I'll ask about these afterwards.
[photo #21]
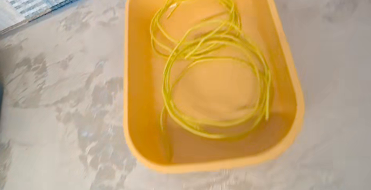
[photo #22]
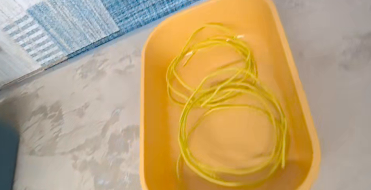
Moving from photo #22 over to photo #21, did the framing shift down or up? Down.
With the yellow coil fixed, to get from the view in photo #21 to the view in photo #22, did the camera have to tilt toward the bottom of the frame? No.
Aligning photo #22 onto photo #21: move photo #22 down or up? Up.
